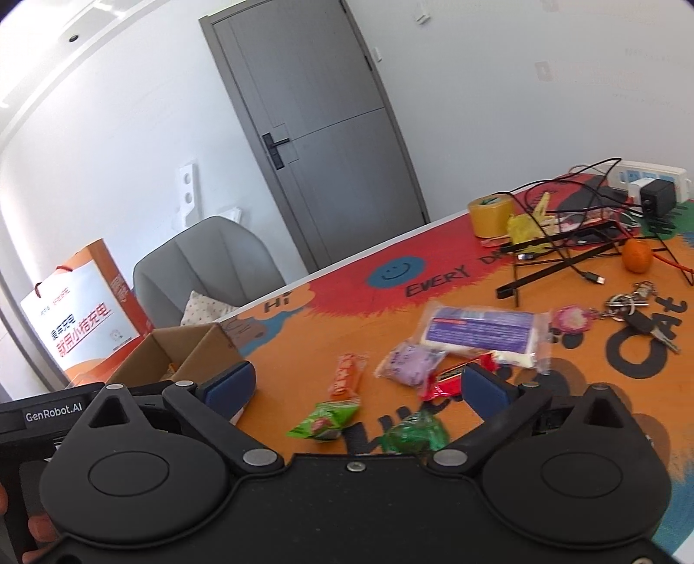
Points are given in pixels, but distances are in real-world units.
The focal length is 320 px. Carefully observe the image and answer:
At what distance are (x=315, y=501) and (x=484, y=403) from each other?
76 millimetres

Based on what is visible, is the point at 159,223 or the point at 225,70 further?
the point at 159,223

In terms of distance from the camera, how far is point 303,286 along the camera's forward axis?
600 mm

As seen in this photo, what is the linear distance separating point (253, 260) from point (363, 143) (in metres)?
1.22

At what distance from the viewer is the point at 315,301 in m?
0.52

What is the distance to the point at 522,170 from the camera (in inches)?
35.74

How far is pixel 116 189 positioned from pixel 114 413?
2.24m

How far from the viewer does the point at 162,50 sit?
1.34m

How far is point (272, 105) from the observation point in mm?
1661

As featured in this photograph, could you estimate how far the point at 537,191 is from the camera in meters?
0.58

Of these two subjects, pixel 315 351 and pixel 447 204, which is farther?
pixel 447 204

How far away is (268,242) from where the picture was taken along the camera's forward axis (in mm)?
1985

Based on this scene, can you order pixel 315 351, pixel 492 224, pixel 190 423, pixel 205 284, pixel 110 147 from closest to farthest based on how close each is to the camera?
pixel 190 423, pixel 315 351, pixel 492 224, pixel 205 284, pixel 110 147

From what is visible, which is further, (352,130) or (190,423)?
(352,130)

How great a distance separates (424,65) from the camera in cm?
114.2

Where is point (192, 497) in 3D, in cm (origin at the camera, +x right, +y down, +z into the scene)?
(-2.8, 3.6, 4.1)

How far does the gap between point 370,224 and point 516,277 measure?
175.6 cm

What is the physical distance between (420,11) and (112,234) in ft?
7.14

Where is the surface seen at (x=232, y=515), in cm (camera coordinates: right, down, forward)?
(-2.0, 3.7, 4.0)

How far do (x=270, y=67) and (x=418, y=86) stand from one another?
0.91 meters

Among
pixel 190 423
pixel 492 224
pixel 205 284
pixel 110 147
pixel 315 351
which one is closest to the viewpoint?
pixel 190 423

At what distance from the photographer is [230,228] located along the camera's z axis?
1.01 meters

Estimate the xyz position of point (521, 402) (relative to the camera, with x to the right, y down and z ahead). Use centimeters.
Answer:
(4.5, 3.2, 7.6)
